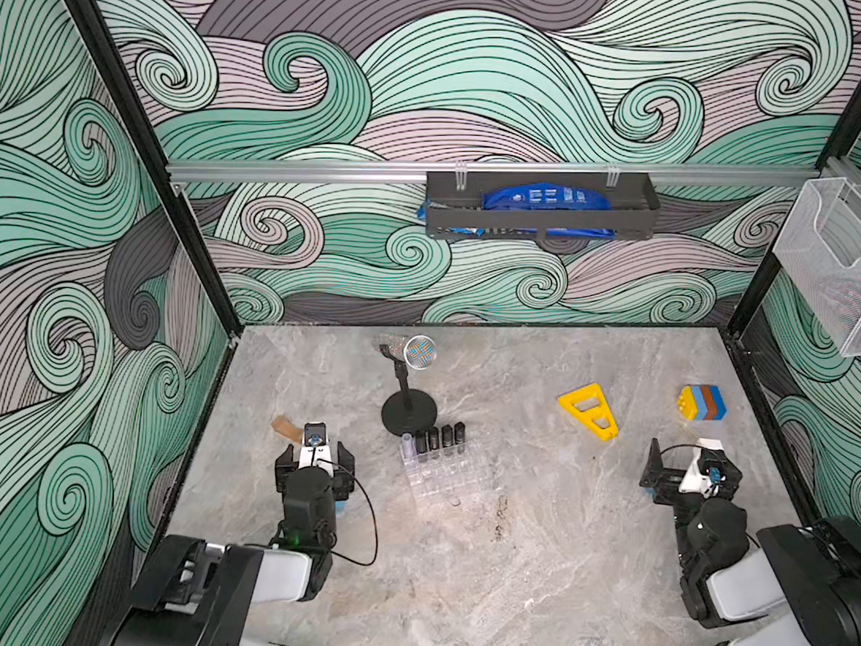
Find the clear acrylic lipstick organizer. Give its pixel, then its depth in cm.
(434, 476), 95.6 cm
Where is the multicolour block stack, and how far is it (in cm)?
(694, 403), 107.1 cm
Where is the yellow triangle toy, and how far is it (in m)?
(591, 416), 1.057 m
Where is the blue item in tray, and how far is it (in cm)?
(542, 195), 94.5 cm
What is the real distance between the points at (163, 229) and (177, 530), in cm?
55.3
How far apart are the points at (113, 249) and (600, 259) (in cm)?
90.8
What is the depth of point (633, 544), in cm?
91.3
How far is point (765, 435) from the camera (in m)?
1.058
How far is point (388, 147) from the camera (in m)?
0.959
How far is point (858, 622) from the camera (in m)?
0.443
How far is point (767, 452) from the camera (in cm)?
102.3
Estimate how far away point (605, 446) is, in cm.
102.7
